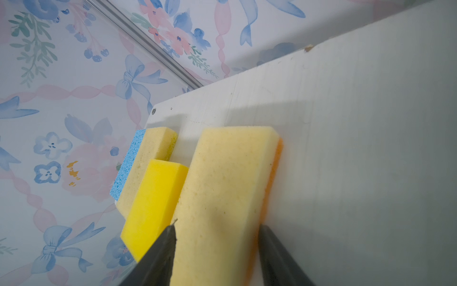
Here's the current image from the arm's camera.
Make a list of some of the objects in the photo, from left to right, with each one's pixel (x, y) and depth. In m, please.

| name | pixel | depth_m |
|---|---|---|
| blue sponge | [118, 186] | 0.272 |
| yellow sponge | [156, 199] | 0.153 |
| yellow sponge | [158, 143] | 0.207 |
| yellow sponge | [222, 204] | 0.105 |

